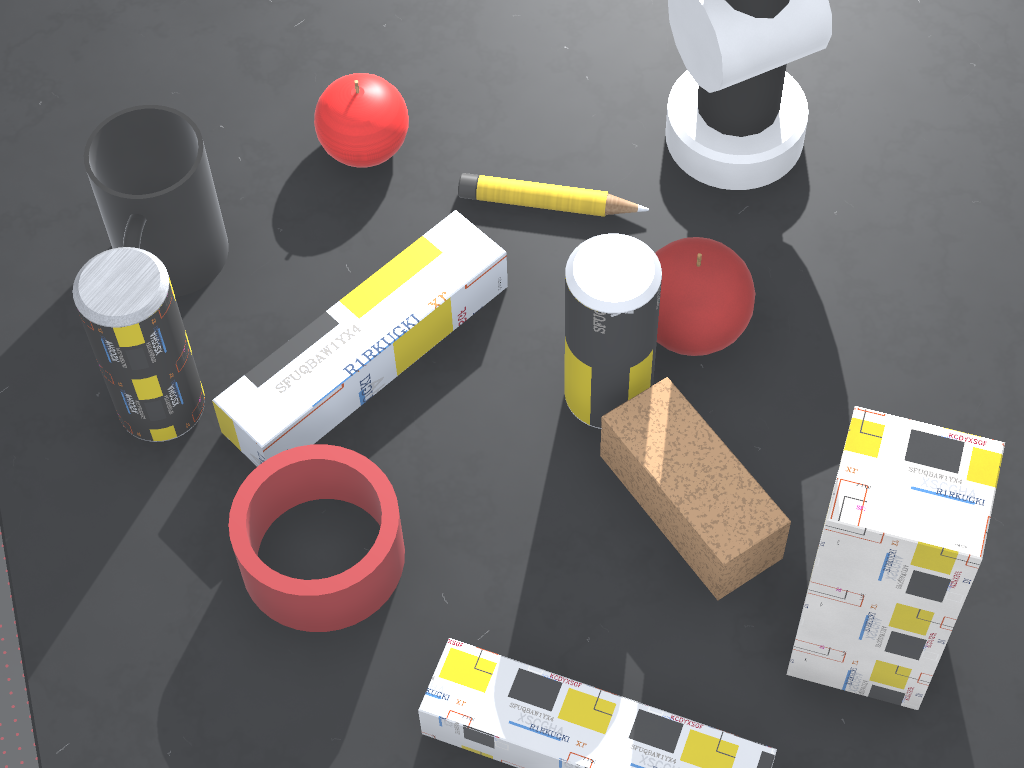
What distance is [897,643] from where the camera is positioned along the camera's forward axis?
0.990 meters

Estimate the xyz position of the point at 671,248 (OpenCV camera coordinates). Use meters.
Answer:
(0.095, -0.081, 1.143)

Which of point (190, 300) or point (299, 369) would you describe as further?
point (190, 300)

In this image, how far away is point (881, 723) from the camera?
1.048m

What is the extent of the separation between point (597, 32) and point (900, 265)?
27.2 centimetres

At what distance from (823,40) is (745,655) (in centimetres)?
37.4

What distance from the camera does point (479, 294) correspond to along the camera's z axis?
3.876 ft

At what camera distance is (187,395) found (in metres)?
1.124

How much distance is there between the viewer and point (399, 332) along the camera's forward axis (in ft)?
3.745

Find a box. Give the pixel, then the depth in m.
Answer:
(363, 341), 1.139 m

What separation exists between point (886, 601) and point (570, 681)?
0.179 m

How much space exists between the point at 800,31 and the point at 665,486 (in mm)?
290

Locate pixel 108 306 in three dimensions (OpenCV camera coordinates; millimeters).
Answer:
(-220, -42, 1041)

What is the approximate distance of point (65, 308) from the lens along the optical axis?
3.945 feet

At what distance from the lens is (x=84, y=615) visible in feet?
3.581

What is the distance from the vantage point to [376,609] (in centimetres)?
108.8

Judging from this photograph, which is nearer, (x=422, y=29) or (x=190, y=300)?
(x=190, y=300)

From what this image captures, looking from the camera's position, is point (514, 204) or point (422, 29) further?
point (422, 29)
